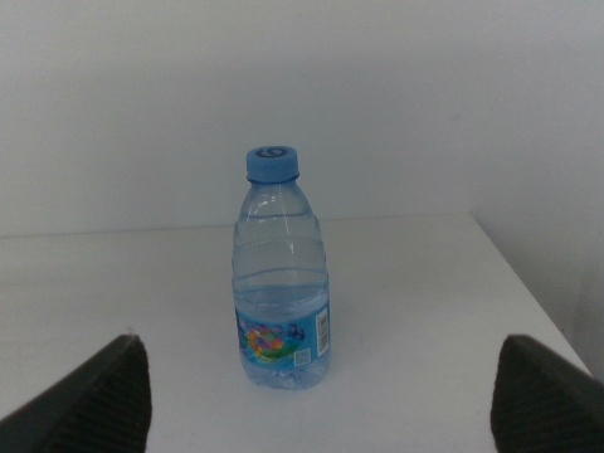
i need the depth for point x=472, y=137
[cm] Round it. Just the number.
63
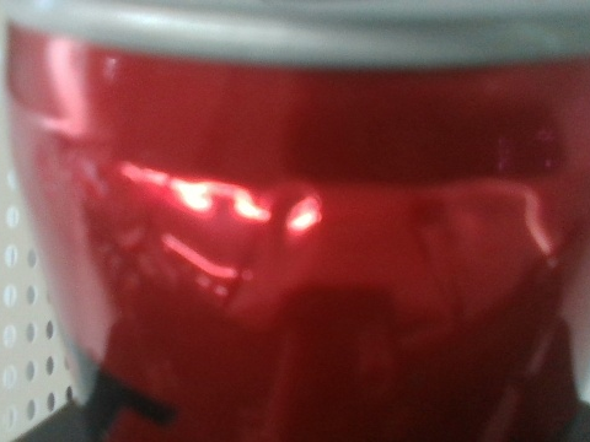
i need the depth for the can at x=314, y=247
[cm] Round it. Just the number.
23
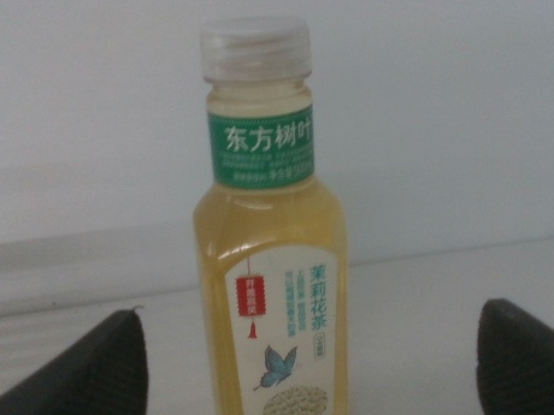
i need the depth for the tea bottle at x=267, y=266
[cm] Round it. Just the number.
21
